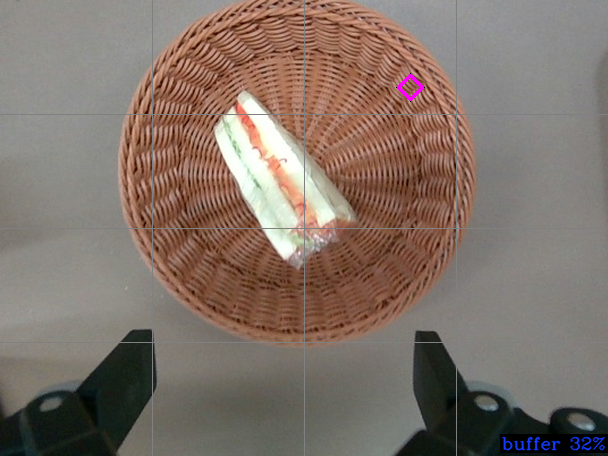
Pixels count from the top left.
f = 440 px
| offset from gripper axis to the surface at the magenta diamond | 87 mm to the right, then 107 mm up |
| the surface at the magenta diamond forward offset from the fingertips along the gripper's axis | 221 mm |
